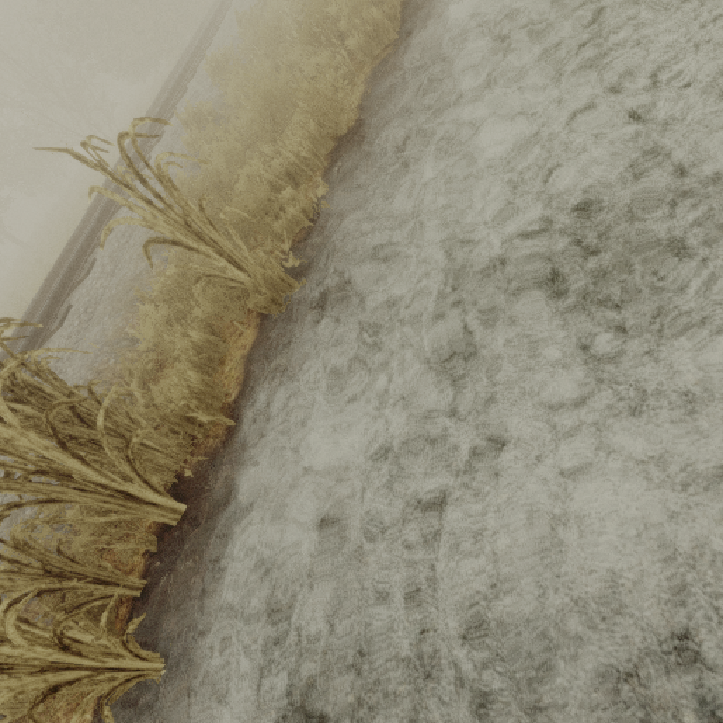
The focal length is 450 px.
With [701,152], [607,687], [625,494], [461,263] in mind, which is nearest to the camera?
[607,687]

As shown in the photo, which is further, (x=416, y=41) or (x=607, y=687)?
(x=416, y=41)

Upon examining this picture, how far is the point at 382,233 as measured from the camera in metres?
3.54

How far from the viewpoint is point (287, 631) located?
223 centimetres

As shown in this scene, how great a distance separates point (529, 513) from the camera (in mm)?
1817

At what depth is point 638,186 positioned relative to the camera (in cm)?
232

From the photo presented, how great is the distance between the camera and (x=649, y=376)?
1818mm

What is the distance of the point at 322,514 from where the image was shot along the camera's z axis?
2477 millimetres

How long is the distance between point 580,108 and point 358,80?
320 centimetres

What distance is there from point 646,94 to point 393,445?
7.93 ft

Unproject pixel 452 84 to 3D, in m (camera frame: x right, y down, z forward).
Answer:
(0.79, -2.38, 4.03)

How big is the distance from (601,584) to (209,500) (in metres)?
2.46

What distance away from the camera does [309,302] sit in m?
3.65

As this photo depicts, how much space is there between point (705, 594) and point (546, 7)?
424cm

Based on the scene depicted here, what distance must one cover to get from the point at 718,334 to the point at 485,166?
196cm

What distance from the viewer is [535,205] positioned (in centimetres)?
270

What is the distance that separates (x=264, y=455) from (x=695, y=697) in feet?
8.02

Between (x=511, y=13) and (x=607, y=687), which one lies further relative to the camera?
(x=511, y=13)

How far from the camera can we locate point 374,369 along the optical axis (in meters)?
2.83

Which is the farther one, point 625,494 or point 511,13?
point 511,13

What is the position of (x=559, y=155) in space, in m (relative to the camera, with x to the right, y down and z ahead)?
(1.20, -1.24, 2.80)

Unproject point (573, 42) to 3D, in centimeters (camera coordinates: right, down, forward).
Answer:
(148, -222, 329)

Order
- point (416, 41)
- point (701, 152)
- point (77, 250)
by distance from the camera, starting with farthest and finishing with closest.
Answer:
1. point (77, 250)
2. point (416, 41)
3. point (701, 152)
